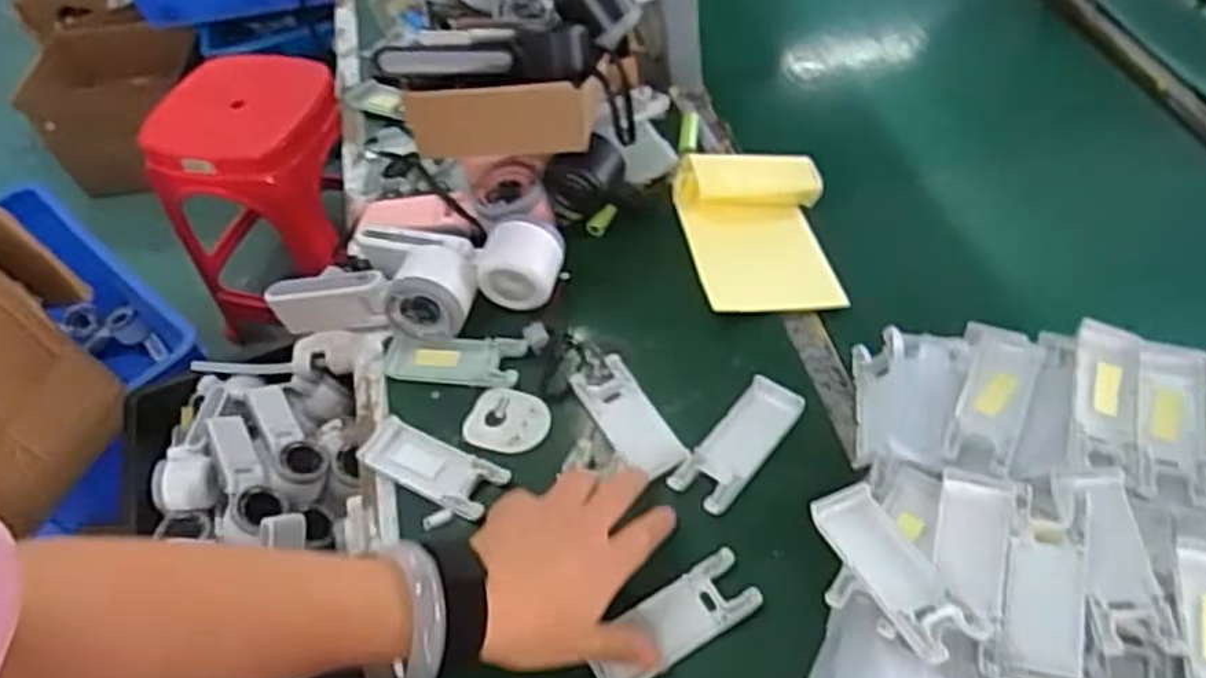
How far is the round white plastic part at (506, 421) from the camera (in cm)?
60.4
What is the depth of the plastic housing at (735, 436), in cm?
56.5
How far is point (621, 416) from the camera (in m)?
0.58
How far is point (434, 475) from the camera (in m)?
0.58
